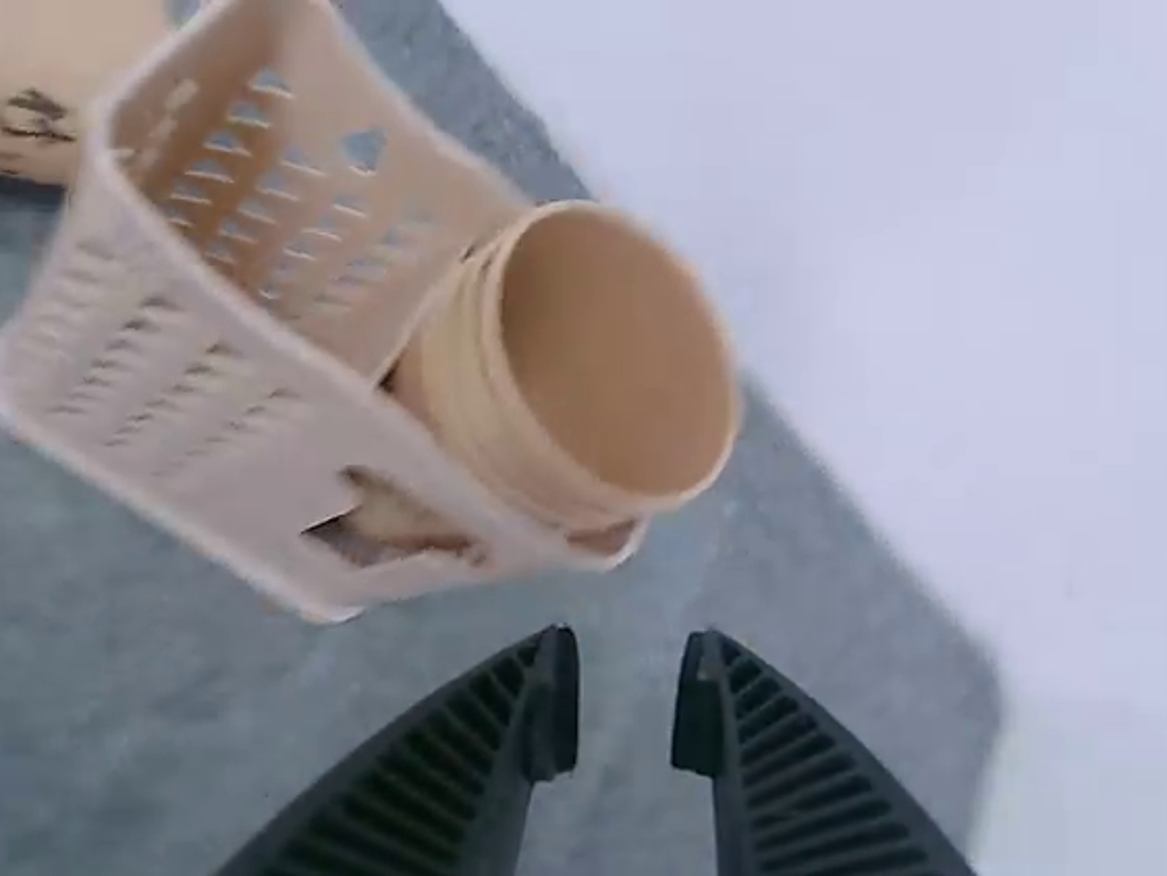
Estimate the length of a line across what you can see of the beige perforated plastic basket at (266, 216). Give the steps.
Physical span ≈ 13.4 cm
Edges: (90, 139), (522, 570)
Span in pixels = sqrt((522 - 90)^2 + (570 - 139)^2) = 610 px
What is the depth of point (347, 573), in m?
0.31
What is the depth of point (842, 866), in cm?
8.8
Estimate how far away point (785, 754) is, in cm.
10.3
